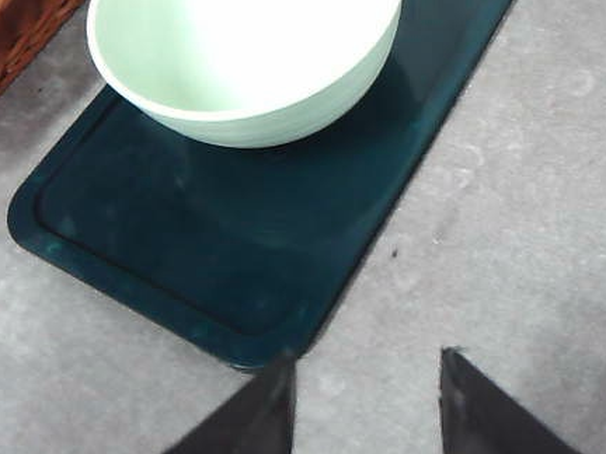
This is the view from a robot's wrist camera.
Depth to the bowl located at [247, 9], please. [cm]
31.7
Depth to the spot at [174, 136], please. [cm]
31.3
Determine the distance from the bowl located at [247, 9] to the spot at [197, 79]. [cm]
4.5
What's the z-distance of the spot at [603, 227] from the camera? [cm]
24.7
